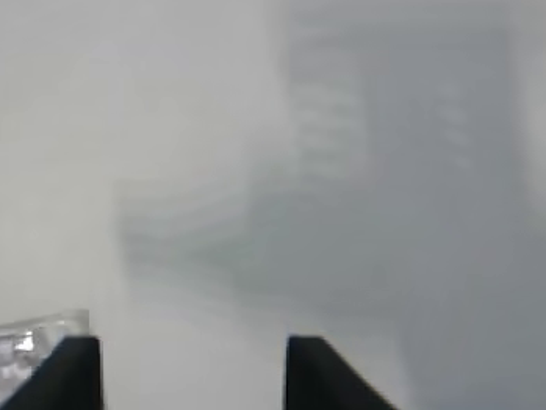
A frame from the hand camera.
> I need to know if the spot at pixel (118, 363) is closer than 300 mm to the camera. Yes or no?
yes
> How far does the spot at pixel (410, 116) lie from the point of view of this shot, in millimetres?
244 mm or so.
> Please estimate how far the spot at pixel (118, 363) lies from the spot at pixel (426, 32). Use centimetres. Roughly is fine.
Approximately 14 cm.
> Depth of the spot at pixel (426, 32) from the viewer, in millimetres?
Approximately 243 mm.
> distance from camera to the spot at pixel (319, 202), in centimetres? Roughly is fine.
Somewhere near 24 cm.
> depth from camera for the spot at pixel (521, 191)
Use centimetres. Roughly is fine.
That's 25 cm.
